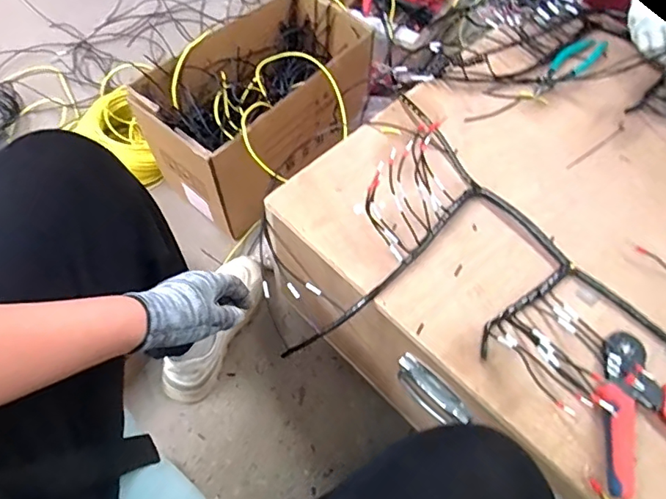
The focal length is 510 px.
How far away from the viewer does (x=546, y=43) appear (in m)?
0.796

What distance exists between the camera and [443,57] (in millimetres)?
771

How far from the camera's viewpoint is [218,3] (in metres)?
1.283

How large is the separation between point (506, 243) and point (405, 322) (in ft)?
0.543

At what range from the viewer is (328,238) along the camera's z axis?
624 mm

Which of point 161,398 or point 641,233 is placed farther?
point 161,398

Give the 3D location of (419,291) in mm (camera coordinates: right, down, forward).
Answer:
(99, 48, 587)

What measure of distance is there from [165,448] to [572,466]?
1.843 ft

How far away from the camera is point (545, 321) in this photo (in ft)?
1.866

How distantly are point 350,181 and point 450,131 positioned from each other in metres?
0.158

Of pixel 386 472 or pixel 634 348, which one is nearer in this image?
pixel 386 472

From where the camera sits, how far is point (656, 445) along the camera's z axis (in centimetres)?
51.8

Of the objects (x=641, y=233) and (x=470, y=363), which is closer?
(x=470, y=363)

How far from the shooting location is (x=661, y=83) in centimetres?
75.9

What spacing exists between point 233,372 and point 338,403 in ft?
0.582

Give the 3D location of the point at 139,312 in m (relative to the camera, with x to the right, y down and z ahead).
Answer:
(-0.160, 0.052, 0.422)

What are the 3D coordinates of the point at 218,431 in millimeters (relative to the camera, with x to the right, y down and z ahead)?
(-177, 280, 787)

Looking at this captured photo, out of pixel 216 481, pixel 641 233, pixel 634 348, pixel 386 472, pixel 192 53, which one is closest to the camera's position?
pixel 386 472

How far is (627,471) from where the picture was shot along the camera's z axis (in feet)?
1.561

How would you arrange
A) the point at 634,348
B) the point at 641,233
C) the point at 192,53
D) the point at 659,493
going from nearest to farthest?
1. the point at 659,493
2. the point at 634,348
3. the point at 641,233
4. the point at 192,53

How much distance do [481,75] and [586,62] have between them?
0.166 m

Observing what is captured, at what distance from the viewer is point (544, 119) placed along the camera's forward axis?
0.725m

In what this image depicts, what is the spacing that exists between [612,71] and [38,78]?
3.660ft
